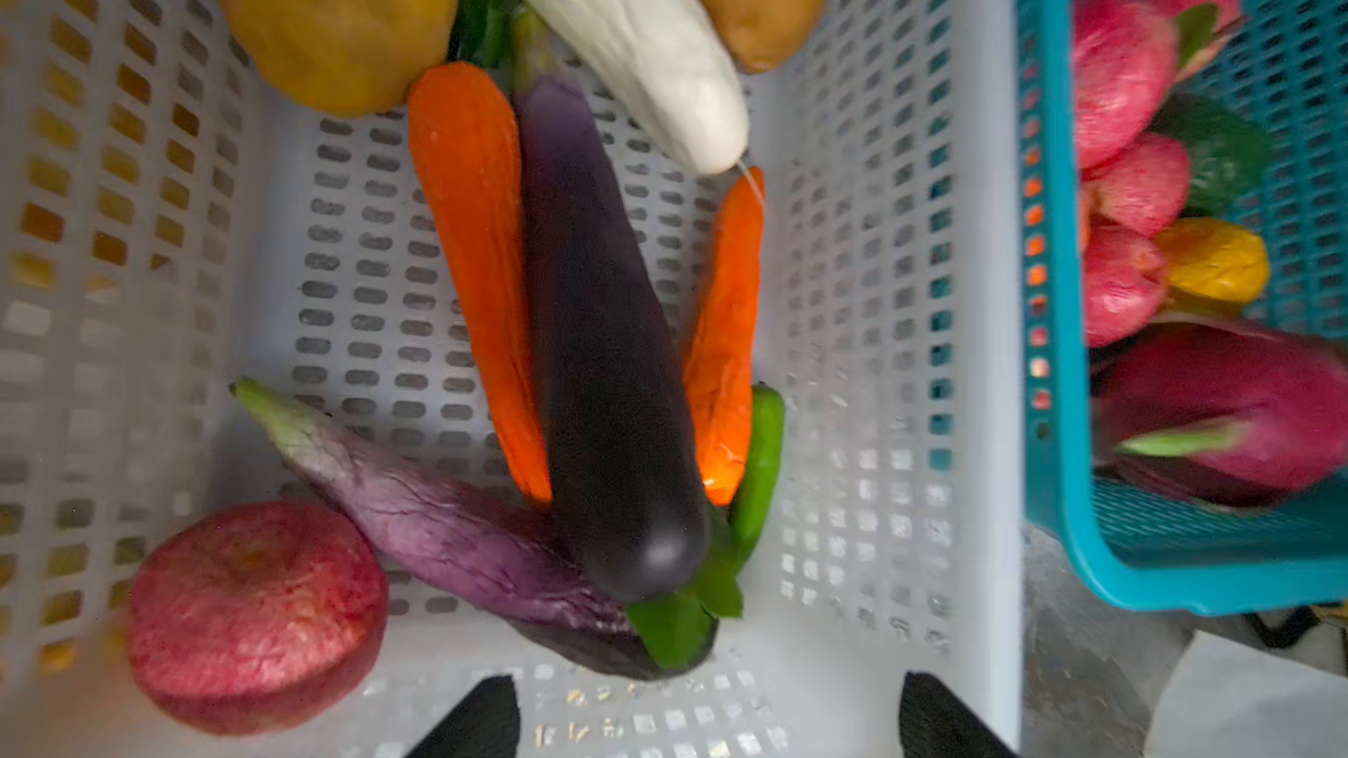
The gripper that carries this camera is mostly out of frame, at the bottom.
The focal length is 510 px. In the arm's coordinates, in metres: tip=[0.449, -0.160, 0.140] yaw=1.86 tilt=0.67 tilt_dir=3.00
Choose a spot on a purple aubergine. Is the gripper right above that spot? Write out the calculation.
Purple aubergine: pixel (633, 507)
Spot straight below the gripper: (647, 629)
Gap right in the picture ≈ -0.006 m
Gap up in the picture ≈ 0.034 m
Picture right, in the arm's axes = (cos(yaw), sin(yaw)) = (cos(1.86), sin(1.86)) = (-0.285, 0.958)
Picture up, in the arm's axes = (-sin(yaw), cos(yaw)) = (-0.958, -0.285)
Move = gap right · picture right + gap up · picture up = -0.006 · (-0.285, 0.958) + 0.034 · (-0.958, -0.285) = (-0.031, -0.015) m
Target = tip + move = (0.449, -0.160) + (-0.031, -0.015) = (0.418, -0.175) m
Length of the move = √((-0.031)² + (-0.015)²) = 0.034 m
Lined up (within 0.02 m)? 0.034 ≥ 0.02, so no
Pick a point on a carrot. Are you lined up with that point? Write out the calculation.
Carrot: pixel (719, 343)
Spot straight below the gripper: (647, 629)
Gap right in the picture ≈ 0.031 m
Gap up in the picture ≈ 0.090 m
Picture right, in the arm's axes = (cos(yaw), sin(yaw)) = (cos(1.86), sin(1.86)) = (-0.285, 0.958)
Picture up, in the arm's axes = (-sin(yaw), cos(yaw)) = (-0.958, -0.285)
Move = gap right · picture right + gap up · picture up = 0.031 · (-0.285, 0.958) + 0.090 · (-0.958, -0.285) = (-0.095, 0.004) m
Target = tip + move = (0.449, -0.160) + (-0.095, 0.004) = (0.354, -0.156) m
Length of the move = √((-0.095)² + 0.004²) = 0.095 m
Lined up (within 0.02 m)? 0.095 ≥ 0.02, so no
